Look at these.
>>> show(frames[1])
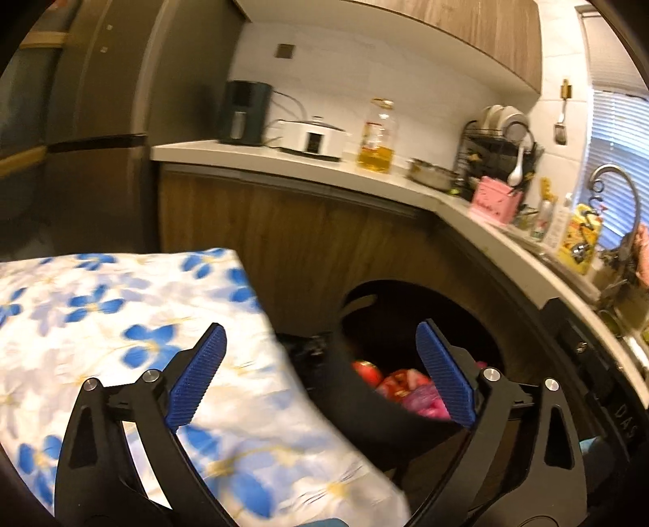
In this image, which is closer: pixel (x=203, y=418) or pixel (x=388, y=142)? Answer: pixel (x=203, y=418)
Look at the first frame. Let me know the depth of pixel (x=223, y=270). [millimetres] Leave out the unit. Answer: 396
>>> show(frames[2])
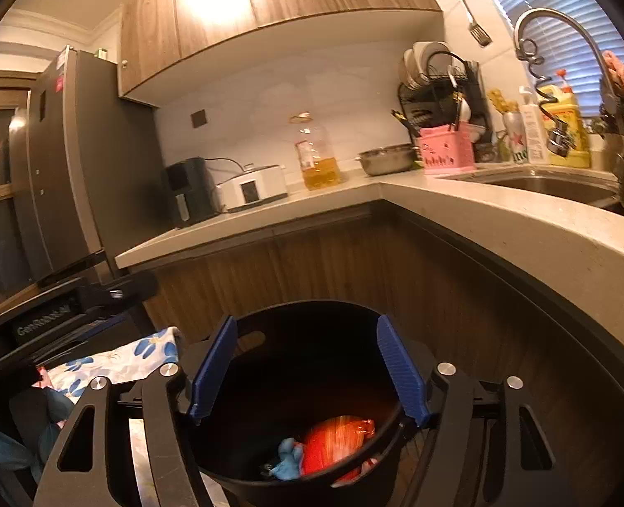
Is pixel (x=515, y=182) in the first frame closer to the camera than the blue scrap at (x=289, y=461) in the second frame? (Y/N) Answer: N
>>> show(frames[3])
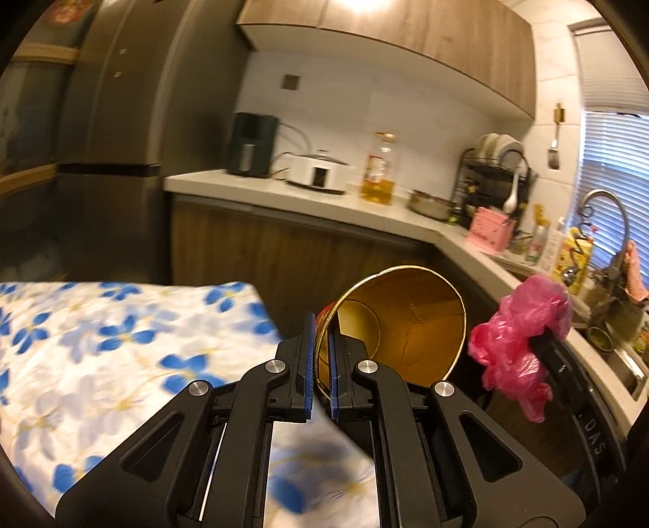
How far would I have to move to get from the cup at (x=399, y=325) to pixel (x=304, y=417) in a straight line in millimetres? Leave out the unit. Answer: 91
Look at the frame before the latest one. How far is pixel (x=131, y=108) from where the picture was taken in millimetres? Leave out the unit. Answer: 882
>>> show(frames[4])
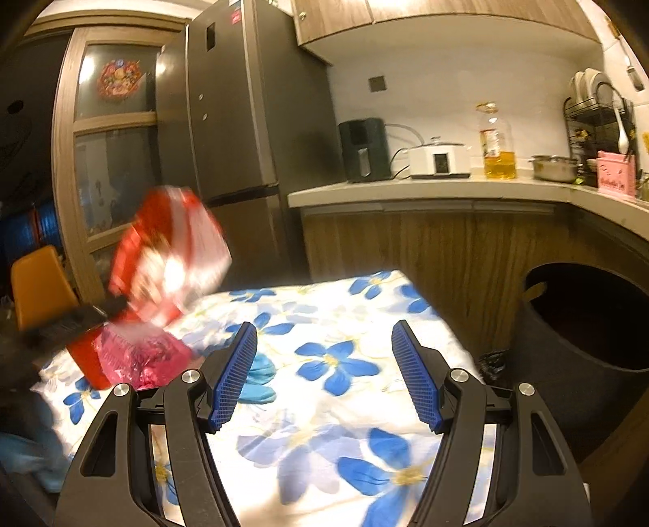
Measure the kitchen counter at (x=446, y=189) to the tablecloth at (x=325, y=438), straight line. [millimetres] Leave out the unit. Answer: 694
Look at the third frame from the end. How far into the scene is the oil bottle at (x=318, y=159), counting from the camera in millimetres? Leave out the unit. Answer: 982
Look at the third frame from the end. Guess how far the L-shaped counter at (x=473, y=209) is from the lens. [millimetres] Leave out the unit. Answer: 224
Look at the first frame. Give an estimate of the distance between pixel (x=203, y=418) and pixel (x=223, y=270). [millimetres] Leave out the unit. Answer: 264
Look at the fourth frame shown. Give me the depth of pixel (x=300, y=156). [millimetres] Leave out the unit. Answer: 948
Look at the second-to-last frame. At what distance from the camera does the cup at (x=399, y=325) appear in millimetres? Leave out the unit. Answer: 138
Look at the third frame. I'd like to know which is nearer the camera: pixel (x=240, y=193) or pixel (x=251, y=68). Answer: pixel (x=240, y=193)
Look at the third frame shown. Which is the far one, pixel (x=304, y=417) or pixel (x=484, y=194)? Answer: pixel (x=484, y=194)
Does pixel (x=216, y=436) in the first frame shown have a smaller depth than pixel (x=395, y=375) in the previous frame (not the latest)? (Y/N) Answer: N
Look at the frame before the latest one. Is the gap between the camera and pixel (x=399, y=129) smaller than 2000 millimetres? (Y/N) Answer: Y
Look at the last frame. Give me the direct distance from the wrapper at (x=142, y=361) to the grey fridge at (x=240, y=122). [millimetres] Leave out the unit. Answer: 795
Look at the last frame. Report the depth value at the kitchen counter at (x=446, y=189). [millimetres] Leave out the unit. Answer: 641
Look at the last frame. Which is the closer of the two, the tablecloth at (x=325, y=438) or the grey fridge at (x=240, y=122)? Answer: tablecloth
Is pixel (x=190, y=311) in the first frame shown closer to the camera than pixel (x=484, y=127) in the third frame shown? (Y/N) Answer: Y
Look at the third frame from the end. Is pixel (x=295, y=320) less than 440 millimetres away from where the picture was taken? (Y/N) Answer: Y
